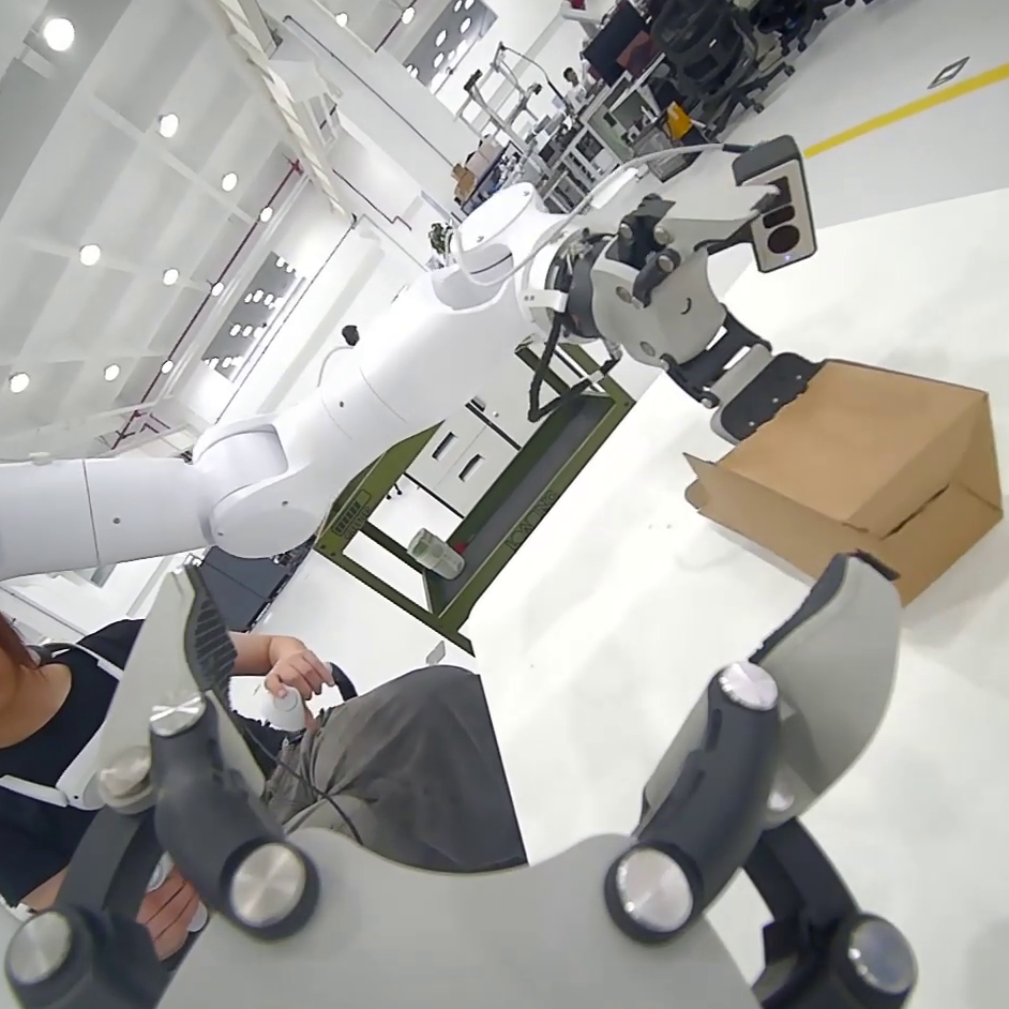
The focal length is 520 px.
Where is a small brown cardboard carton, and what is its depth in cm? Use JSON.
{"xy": [879, 462], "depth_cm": 21.3}
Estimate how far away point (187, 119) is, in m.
4.30
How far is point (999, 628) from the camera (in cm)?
20.7
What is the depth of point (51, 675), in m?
0.66
